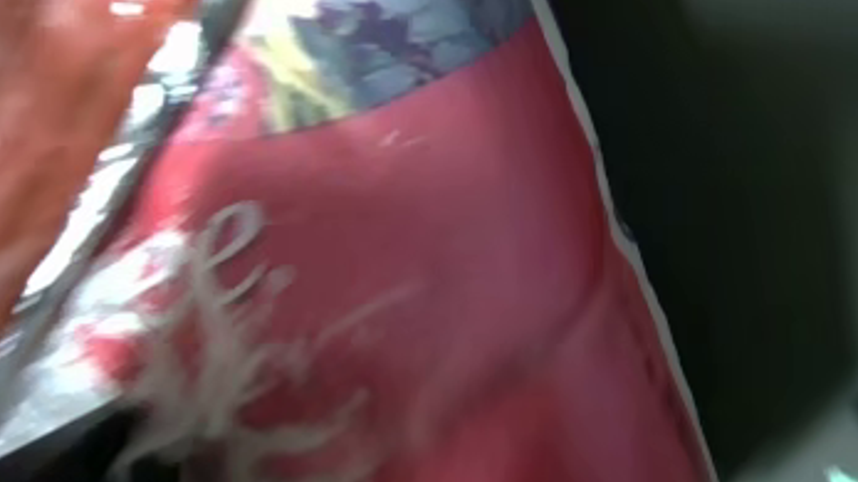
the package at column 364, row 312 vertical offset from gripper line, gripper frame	up 2.4 cm
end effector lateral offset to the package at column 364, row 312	left 1.7 cm
